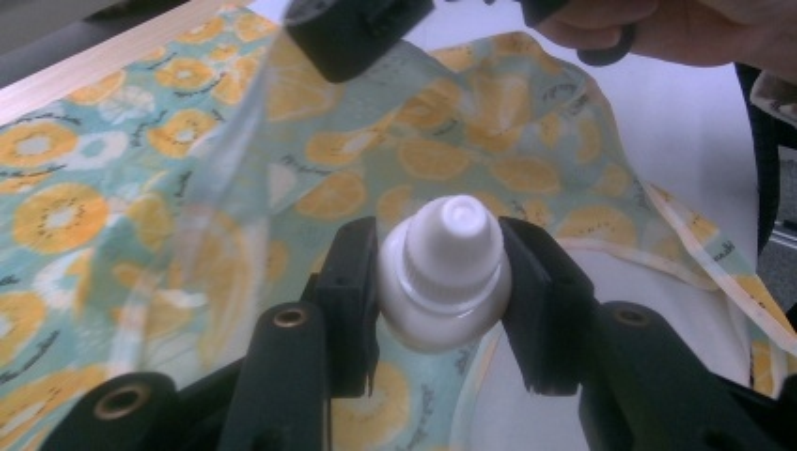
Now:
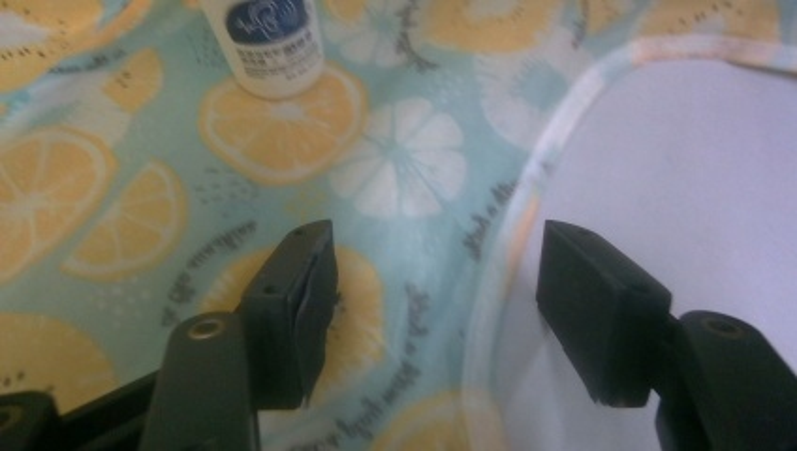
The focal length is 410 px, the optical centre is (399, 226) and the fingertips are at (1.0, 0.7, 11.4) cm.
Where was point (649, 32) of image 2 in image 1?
[562, 236]
